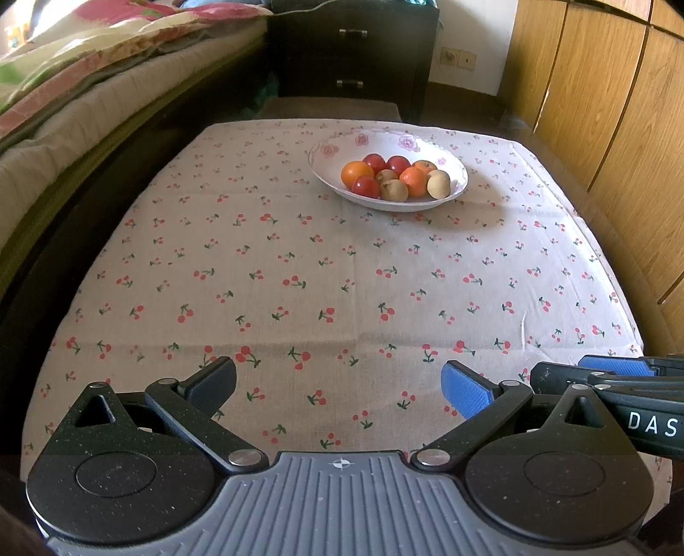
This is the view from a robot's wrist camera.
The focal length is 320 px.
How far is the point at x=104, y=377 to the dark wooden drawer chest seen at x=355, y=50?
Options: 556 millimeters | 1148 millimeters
1148 millimeters
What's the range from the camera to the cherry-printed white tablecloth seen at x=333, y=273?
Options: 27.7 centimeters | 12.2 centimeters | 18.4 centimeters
27.7 centimeters
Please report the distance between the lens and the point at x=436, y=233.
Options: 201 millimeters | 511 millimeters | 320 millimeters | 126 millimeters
320 millimeters
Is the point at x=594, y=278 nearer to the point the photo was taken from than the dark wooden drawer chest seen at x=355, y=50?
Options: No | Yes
Yes
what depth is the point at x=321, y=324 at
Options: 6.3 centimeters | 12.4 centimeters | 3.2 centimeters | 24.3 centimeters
24.3 centimeters
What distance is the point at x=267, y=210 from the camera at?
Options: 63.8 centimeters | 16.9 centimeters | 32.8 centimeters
32.8 centimeters
